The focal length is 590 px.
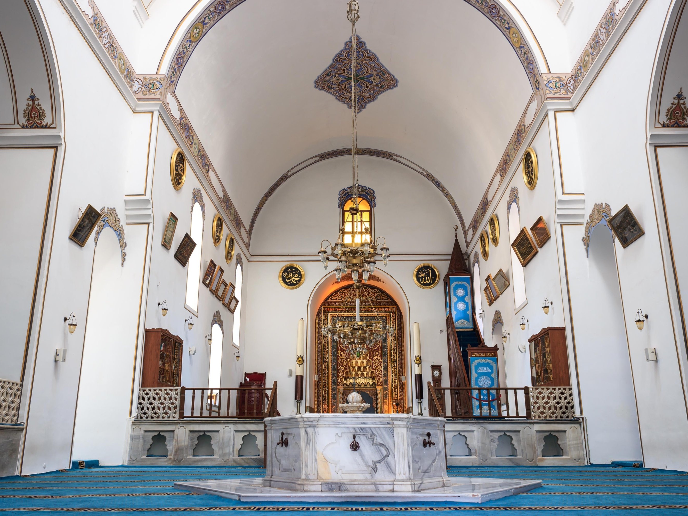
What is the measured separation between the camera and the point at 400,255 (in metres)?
14.8

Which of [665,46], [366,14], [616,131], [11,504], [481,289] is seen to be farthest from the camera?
[481,289]

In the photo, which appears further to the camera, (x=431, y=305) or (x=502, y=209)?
(x=431, y=305)

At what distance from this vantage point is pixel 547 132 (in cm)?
820

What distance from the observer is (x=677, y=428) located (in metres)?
5.66

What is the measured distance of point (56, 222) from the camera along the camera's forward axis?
5.95m

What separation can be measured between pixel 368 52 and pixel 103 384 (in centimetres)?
738

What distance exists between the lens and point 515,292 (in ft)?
33.6

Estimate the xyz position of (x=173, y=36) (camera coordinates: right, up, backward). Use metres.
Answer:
(-2.47, 3.21, -8.53)

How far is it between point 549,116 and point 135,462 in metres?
7.06

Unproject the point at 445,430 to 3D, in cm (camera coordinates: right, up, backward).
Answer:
(134, -227, -773)

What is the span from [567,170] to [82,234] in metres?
6.06

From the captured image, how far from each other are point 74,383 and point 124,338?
4.13ft

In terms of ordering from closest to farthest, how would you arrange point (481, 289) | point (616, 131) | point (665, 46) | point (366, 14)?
1. point (665, 46)
2. point (616, 131)
3. point (366, 14)
4. point (481, 289)

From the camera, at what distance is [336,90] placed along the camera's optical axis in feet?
39.9

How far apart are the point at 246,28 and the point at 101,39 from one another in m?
2.87

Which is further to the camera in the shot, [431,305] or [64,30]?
[431,305]

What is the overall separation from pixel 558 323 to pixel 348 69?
21.3 feet

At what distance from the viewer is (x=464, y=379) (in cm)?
1116

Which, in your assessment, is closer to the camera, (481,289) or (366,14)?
(366,14)

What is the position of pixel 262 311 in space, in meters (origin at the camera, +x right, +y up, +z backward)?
(-2.02, -1.33, -14.52)

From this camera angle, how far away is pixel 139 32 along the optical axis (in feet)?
28.2

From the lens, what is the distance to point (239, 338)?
45.7 ft
